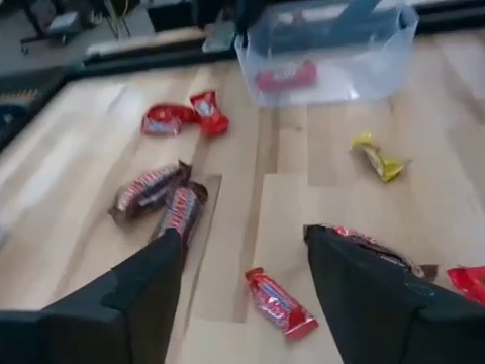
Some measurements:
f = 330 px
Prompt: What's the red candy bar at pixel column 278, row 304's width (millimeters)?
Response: That'd be about 21mm.

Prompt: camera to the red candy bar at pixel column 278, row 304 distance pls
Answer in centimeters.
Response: 22.7cm from the camera.

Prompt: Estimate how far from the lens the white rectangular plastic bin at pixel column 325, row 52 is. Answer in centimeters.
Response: The depth is 48.8cm.

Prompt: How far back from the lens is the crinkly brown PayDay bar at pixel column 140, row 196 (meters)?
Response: The camera is 0.319m from the crinkly brown PayDay bar at pixel column 140, row 196.

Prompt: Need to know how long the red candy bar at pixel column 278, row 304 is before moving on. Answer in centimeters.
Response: close to 5.9cm

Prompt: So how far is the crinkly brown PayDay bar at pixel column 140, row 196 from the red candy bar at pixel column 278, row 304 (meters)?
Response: Close to 0.166m.

